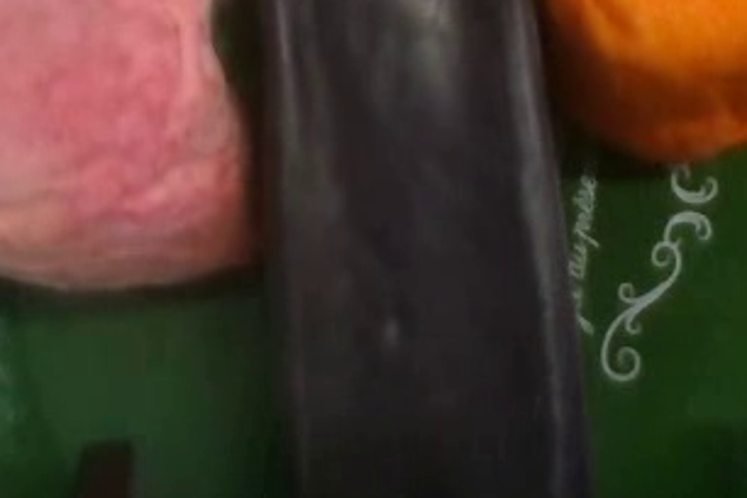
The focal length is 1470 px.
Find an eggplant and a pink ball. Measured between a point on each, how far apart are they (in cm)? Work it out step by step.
Eggplant: pixel (416, 233), depth ≈ 18.3 cm
Pink ball: pixel (20, 98), depth ≈ 18.9 cm
Difference across the image ≈ 5.3 cm
Depth difference = 18.9 − 18.3 = 0.6 cm
Straight-line distance = √(difference across the image² + depth difference²) = √(5.3² + 0.6²) = 5.3 cm
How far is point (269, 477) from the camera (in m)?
0.233
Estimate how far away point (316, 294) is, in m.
0.185
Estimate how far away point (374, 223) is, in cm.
18.4
